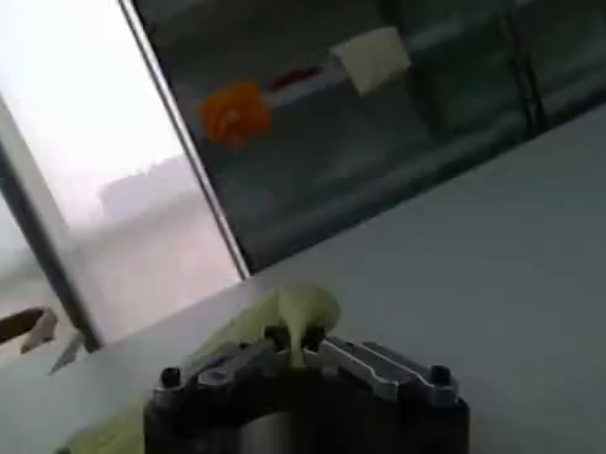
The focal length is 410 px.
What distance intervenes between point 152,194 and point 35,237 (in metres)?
0.491

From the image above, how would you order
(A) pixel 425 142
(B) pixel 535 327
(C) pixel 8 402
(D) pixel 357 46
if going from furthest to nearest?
(A) pixel 425 142, (D) pixel 357 46, (C) pixel 8 402, (B) pixel 535 327

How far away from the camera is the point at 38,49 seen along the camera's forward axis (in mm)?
1467

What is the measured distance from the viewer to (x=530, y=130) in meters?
1.278

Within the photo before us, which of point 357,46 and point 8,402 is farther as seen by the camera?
point 357,46

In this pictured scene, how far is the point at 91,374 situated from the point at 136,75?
4.468 ft

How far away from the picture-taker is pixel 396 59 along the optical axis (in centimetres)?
123.5

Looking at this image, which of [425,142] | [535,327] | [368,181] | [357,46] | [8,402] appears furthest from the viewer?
[425,142]

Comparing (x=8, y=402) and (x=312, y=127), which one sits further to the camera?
(x=312, y=127)

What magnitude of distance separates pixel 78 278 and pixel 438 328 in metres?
1.640

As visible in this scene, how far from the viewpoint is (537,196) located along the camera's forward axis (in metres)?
0.488

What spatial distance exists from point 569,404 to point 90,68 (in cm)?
175.9

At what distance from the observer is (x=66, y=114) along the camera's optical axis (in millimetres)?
1511

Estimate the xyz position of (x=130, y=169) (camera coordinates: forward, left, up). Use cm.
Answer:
(158.1, 69.5, 23.0)

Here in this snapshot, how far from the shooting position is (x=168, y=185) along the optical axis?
161.4 centimetres

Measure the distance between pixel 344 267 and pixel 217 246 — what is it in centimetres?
125.1

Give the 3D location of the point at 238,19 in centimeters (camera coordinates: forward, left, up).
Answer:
(134.5, 21.6, 69.2)

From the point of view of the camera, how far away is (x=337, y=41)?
158.9cm

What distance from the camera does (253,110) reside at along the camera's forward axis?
3.663 ft

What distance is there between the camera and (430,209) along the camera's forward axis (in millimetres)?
602

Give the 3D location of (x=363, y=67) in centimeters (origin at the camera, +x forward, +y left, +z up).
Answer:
(120.5, -17.2, 46.4)

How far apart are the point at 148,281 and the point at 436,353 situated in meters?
1.557

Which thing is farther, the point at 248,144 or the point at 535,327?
the point at 248,144
